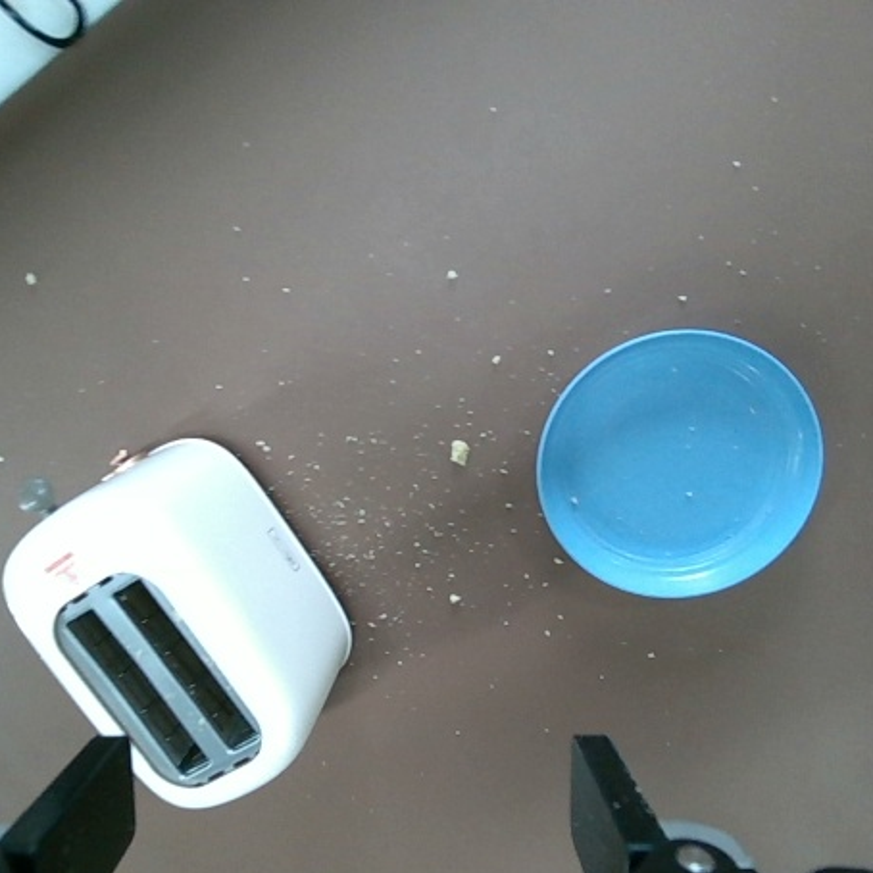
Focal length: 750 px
### Not the length, the width: how wide is the blue plate at (679, 456)?
198 millimetres

### Work out how far the blue plate at (679, 456) is from the camera's viewpoint.
545 millimetres

